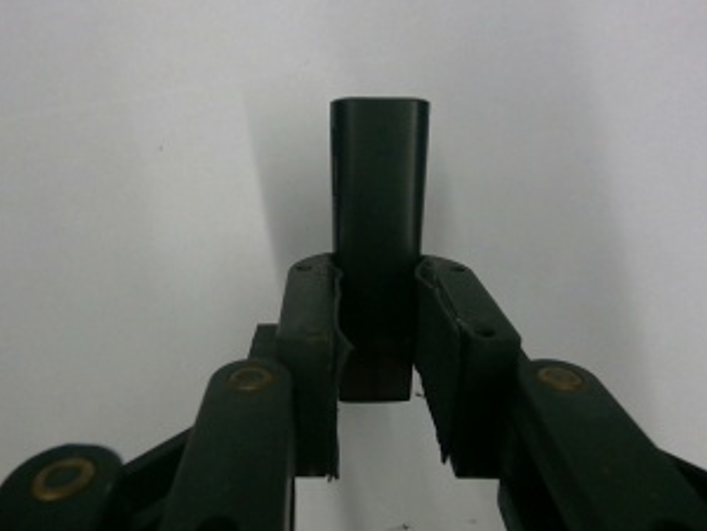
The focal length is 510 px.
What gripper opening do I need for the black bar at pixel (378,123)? The width across the black bar at pixel (378,123) works out to 15mm.
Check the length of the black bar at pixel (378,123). The overall length of the black bar at pixel (378,123) works out to 55mm.
